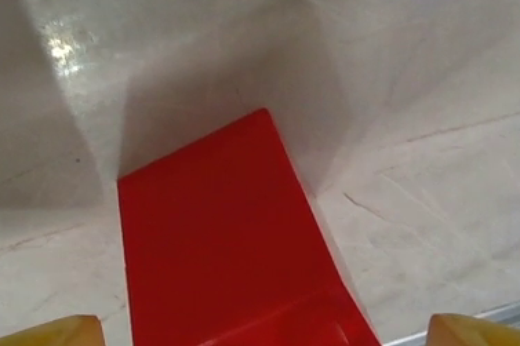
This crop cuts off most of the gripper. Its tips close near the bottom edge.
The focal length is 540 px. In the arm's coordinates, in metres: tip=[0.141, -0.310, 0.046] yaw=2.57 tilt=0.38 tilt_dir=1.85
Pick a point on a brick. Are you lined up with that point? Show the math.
Brick: at (233, 262)
Spot straight below the gripper: (264, 343)
Gap right in the image ≈ -0.004 m
Gap up in the image ≈ 0.021 m
Image right, in the arm's axes = (cos(yaw), sin(yaw)) = (cos(2.57), sin(2.57)) = (-0.841, 0.541)
Image up, in the arm's axes = (-sin(yaw), cos(yaw)) = (-0.541, -0.841)
Move = gap right × image right + gap up × image up = -0.004 × (-0.841, 0.541) + 0.021 × (-0.541, -0.841) = (-0.008, -0.020) m
New position = tip + move = (0.141, -0.310) + (-0.008, -0.020) = (0.133, -0.330) m
Distance to move = √((-0.008)² + (-0.020)²) = 0.022 m
Lined up (within 0.02 m)? 0.022 ≥ 0.02, so no
